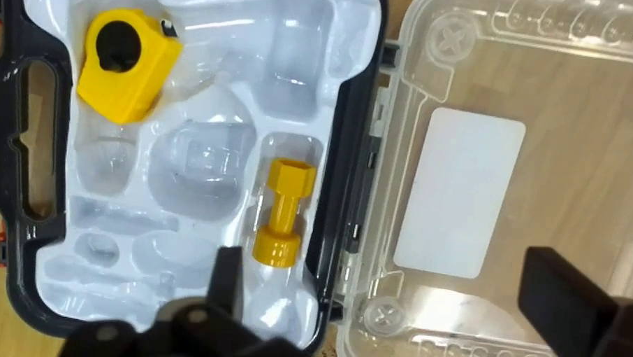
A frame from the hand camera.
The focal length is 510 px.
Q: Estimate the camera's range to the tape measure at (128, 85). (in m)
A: Seen from the camera, the tape measure at (128, 85) lies at a depth of 0.300 meters.
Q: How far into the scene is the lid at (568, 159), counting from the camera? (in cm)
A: From the lens, the lid at (568, 159) is about 36.0 centimeters away.
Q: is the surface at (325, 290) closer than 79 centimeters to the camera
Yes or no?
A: yes
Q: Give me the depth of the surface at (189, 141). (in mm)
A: The camera sees the surface at (189, 141) at a depth of 334 millimeters.
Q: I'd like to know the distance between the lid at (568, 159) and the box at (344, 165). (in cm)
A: The box at (344, 165) lies at a distance from the lid at (568, 159) of about 16.4 centimeters.
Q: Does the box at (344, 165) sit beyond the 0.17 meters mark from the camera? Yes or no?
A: yes
